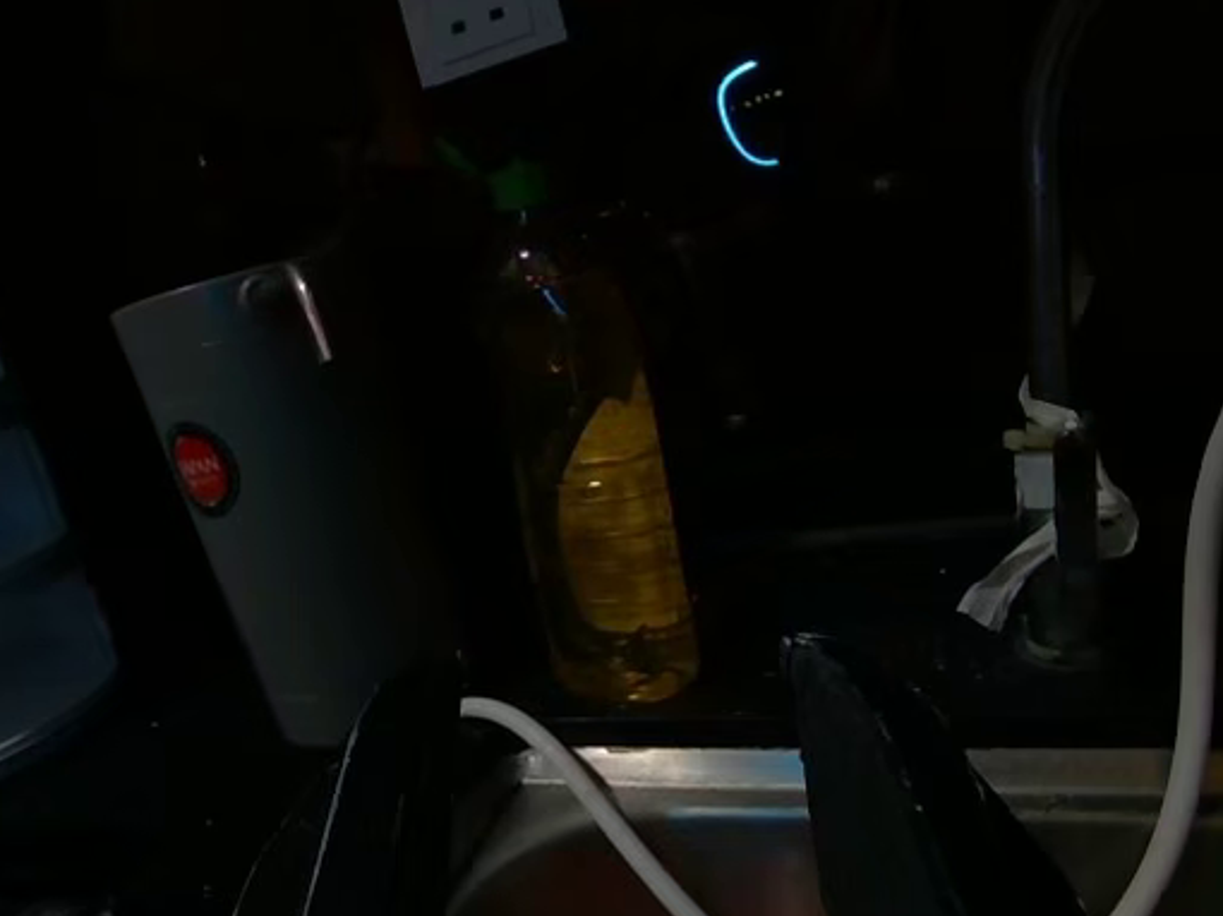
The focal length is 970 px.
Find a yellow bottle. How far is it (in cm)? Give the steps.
Location: (600, 531)
Edge pixels: (534, 171), (633, 701)
Size in pixels = √((633 - 534)² + (701 - 171)²) = 539 px
True size ≈ 25.4 cm
Depth = focal length · true size / size in pixels = 970 · 25.4 / 539 = 45.7 cm
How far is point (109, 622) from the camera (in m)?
0.625
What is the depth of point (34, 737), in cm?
55.8
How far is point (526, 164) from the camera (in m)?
0.423
